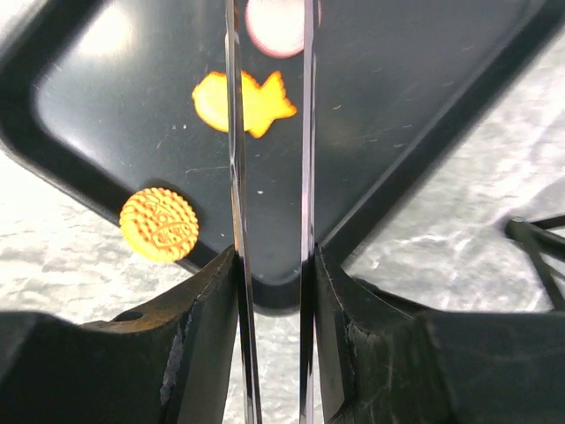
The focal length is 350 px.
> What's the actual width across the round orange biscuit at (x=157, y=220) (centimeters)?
4.7 centimeters
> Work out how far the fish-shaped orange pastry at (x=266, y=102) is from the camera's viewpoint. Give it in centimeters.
21.7 centimeters
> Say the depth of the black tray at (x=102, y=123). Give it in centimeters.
20.6 centimeters
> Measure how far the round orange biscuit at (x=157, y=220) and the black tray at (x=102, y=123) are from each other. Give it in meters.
0.067 meters
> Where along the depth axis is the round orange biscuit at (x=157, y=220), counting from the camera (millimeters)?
207 millimeters
